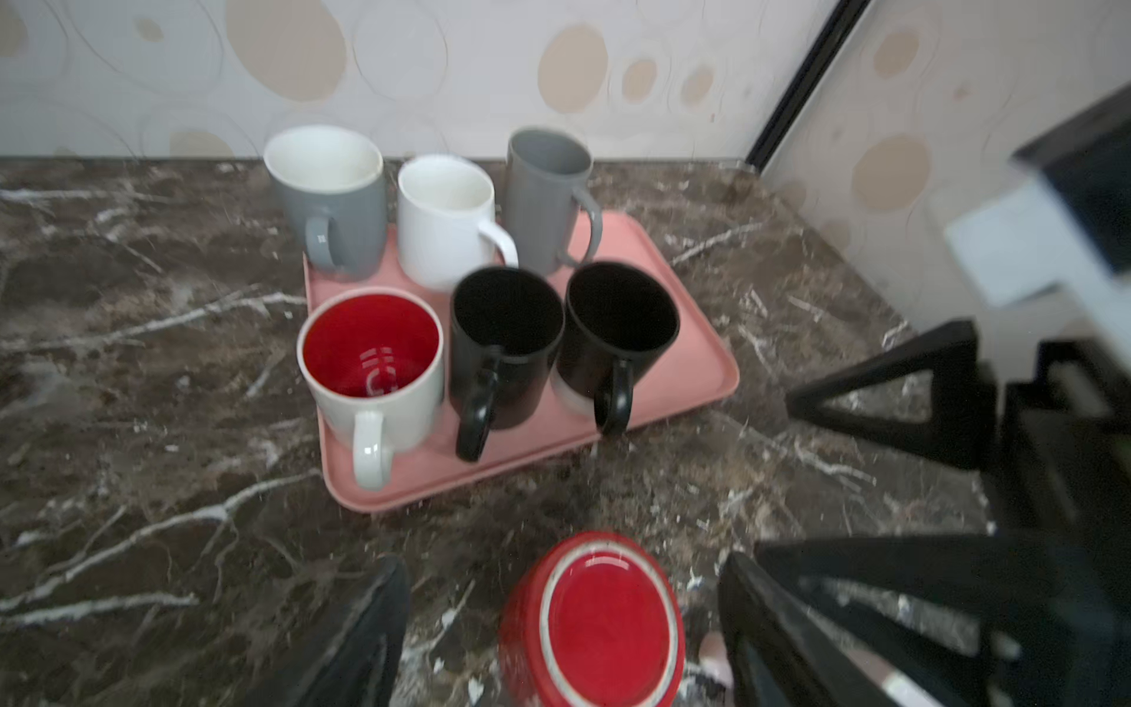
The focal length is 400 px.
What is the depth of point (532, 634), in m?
0.182
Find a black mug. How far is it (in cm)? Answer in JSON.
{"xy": [508, 320], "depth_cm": 32.5}
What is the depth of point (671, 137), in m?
0.689
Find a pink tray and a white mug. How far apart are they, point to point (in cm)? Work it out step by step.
Pink tray: at (693, 376), depth ≈ 40.3 cm
White mug: at (449, 234), depth ≈ 33.5 cm
Difference across the image ≈ 25.7 cm
Depth difference = 40.3 - 33.5 = 6.8 cm
Total distance = sqrt(difference across the image^2 + depth difference^2) = sqrt(25.7^2 + 6.8^2) = 26.6 cm
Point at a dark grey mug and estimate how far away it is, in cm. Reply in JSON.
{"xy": [548, 158], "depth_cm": 39.5}
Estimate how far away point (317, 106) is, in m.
0.461
